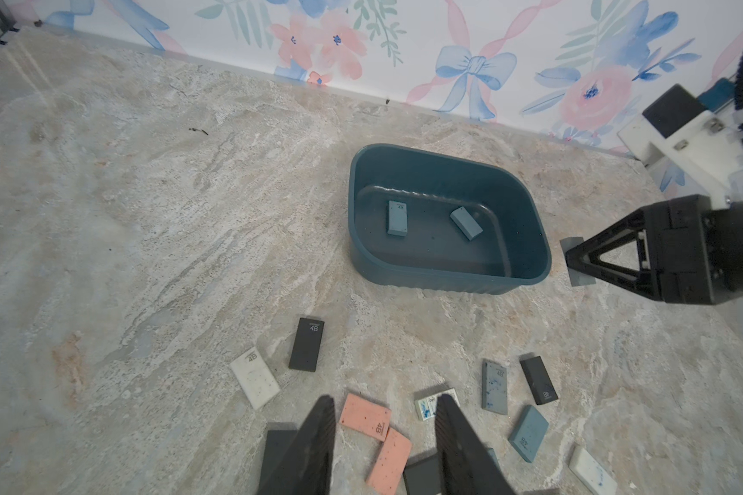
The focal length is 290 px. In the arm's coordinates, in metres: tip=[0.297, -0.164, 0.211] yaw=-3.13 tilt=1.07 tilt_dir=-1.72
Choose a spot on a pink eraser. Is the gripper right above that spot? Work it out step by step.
Pink eraser: at (365, 417)
Spot straight below the gripper: (325, 429)
Offset right in the image ≈ 0.034 m
Offset up in the image ≈ 0.009 m
Image right, in the arm's axes = (cos(yaw), sin(yaw)) = (cos(-3.13), sin(-3.13)) = (-1.000, -0.012)
Image up, in the arm's axes = (-sin(yaw), cos(yaw)) = (0.012, -1.000)
Move = offset right · image right + offset up · image up = 0.034 · (-1.000, -0.012) + 0.009 · (0.012, -1.000) = (-0.034, -0.009) m
New position = tip + move = (0.297, -0.164) + (-0.034, -0.009) = (0.263, -0.173) m
Distance to move = √((-0.034)² + (-0.009)²) = 0.035 m
Lined up (within 0.02 m)? 0.035 ≥ 0.02, so no
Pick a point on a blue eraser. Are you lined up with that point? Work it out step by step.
Blue eraser: at (529, 433)
Spot straight below the gripper: (325, 429)
Offset right in the image ≈ 0.204 m
Offset up in the image ≈ -0.002 m
Image right, in the arm's axes = (cos(yaw), sin(yaw)) = (cos(-3.13), sin(-3.13)) = (-1.000, -0.012)
Image up, in the arm's axes = (-sin(yaw), cos(yaw)) = (0.012, -1.000)
Move = offset right · image right + offset up · image up = 0.204 · (-1.000, -0.012) + (-0.002) · (0.012, -1.000) = (-0.204, 0.000) m
New position = tip + move = (0.297, -0.164) + (-0.204, 0.000) = (0.093, -0.164) m
Distance to move = √((-0.204)² + 0.000²) = 0.204 m
Lined up (within 0.02 m)? 0.204 ≥ 0.02, so no
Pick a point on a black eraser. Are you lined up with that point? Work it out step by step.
Black eraser: at (311, 327)
Spot straight below the gripper: (325, 429)
Offset right in the image ≈ -0.024 m
Offset up in the image ≈ 0.079 m
Image right, in the arm's axes = (cos(yaw), sin(yaw)) = (cos(-3.13), sin(-3.13)) = (-1.000, -0.012)
Image up, in the arm's axes = (-sin(yaw), cos(yaw)) = (0.012, -1.000)
Move = offset right · image right + offset up · image up = -0.024 · (-1.000, -0.012) + 0.079 · (0.012, -1.000) = (0.025, -0.079) m
New position = tip + move = (0.297, -0.164) + (0.025, -0.079) = (0.322, -0.243) m
Distance to move = √(0.025² + (-0.079)²) = 0.083 m
Lined up (within 0.02 m)? 0.083 ≥ 0.02, so no
